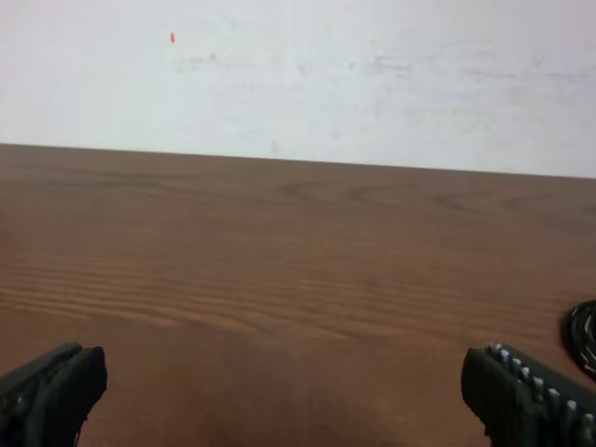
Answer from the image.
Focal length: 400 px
How far is point x=576, y=93 to point x=501, y=57?
1) 0.121 meters
2) 0.265 meters
1)
Distance from point x=582, y=332 to point x=31, y=226?
1) 1.093 meters
2) 0.536 meters
2)
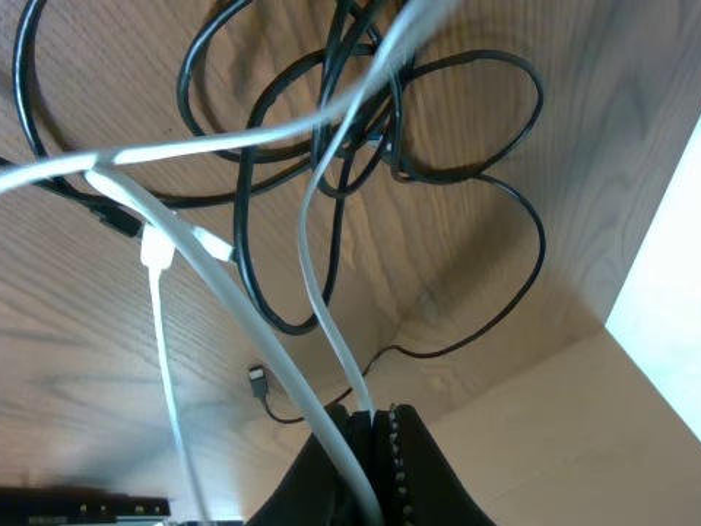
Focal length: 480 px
How far is point x=459, y=490 to point x=161, y=151?
1) 0.214 meters
2) 0.132 meters
1)
Distance from point x=558, y=151 to point x=600, y=205?
1) 0.147 meters
2) 0.070 meters
3) 0.658 meters
4) 0.311 meters
1)
